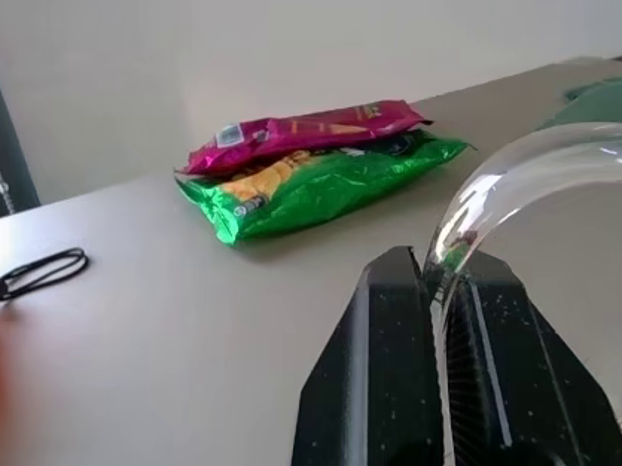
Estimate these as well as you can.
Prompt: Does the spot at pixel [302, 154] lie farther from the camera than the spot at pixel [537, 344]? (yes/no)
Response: yes

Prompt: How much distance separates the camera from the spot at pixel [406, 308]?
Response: 7.2 centimeters

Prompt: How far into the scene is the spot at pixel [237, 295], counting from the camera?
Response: 33.9 centimeters

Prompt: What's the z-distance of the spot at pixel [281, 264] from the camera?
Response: 36.4 centimeters

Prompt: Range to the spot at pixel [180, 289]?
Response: 35.3 centimeters

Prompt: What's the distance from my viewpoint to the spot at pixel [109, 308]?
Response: 34.4 centimeters

